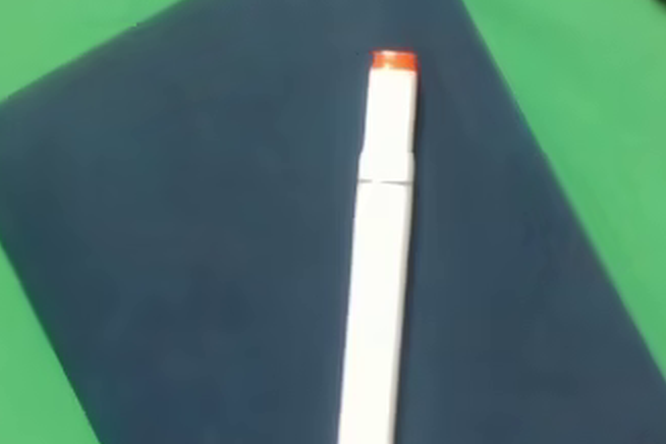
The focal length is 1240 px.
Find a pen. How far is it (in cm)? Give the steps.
Pixel: (375, 322)
Endpoints: (347, 322), (402, 326)
Size in the image = √((402 − 347)² + (326 − 322)²) = 55 px
True size ≈ 1.6 cm
Depth = focal length × true size / size in the image = 1240 × 1.6 / 55 = 36.1 cm
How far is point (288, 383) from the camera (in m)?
0.379
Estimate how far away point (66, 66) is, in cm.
39.5
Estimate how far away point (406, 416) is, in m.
0.372
